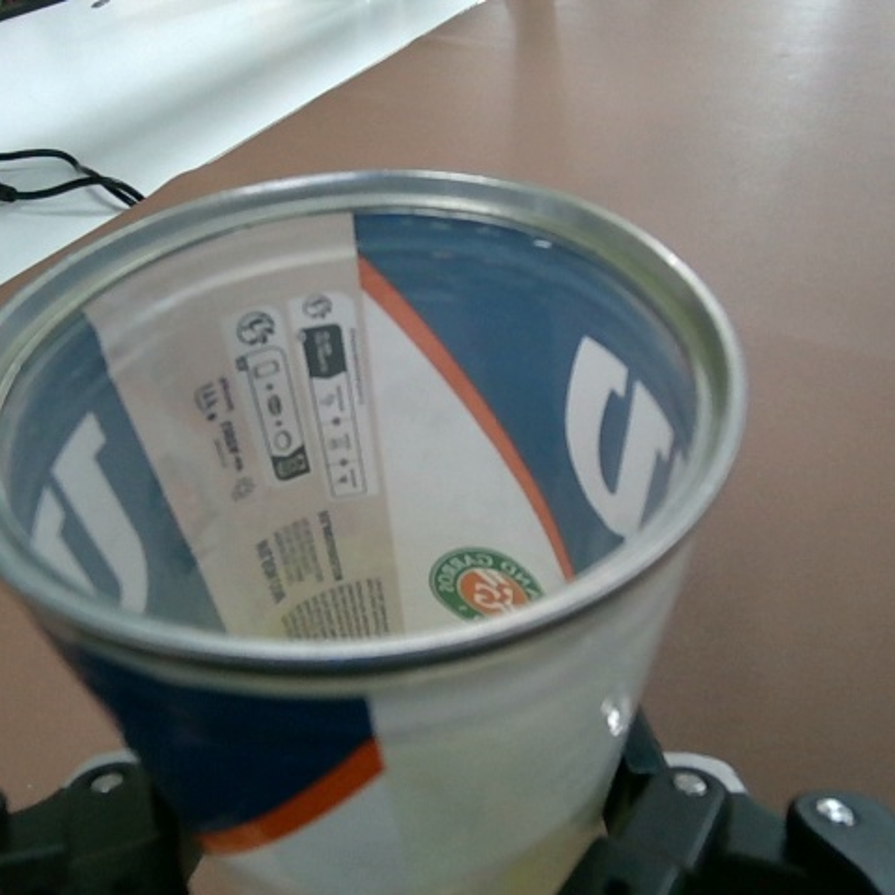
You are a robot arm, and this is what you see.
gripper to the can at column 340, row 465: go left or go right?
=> Left
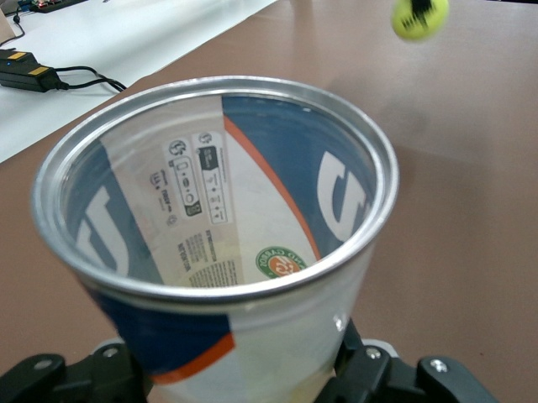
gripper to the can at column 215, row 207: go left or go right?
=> Left
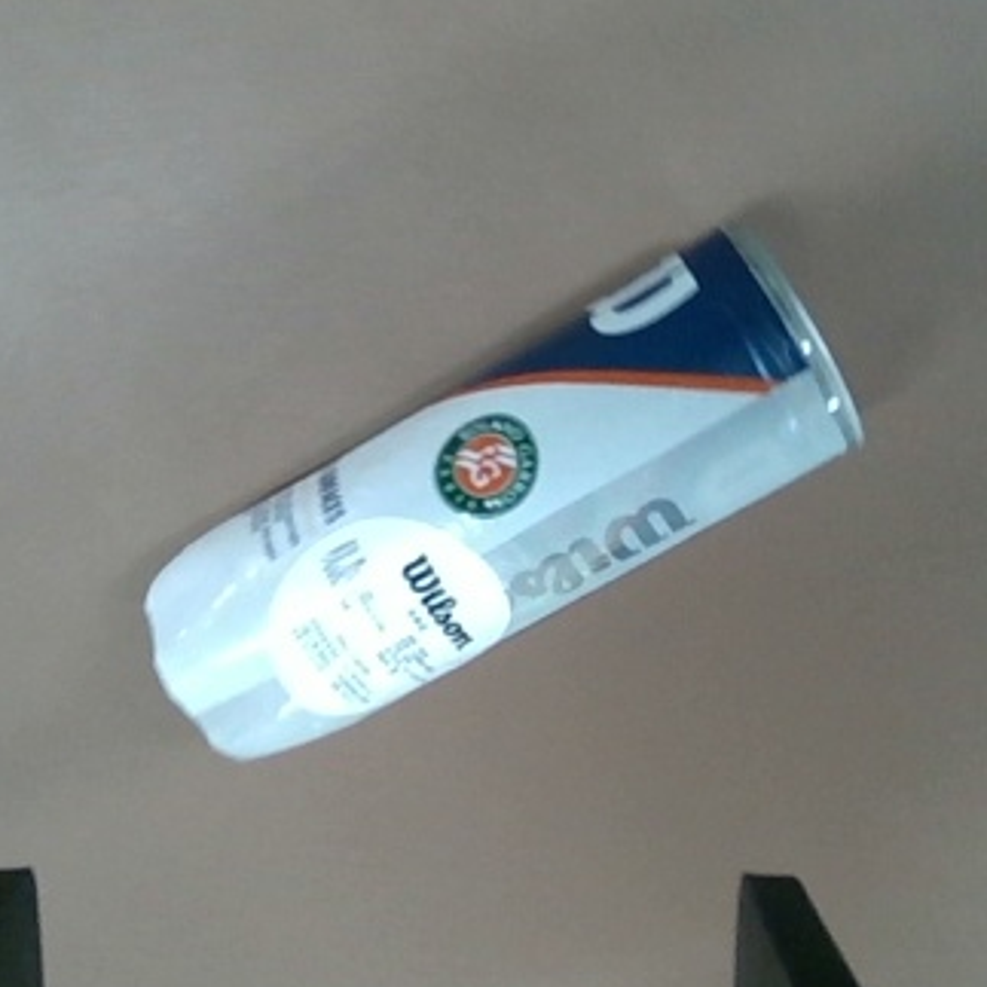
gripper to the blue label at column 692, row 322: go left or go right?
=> Right
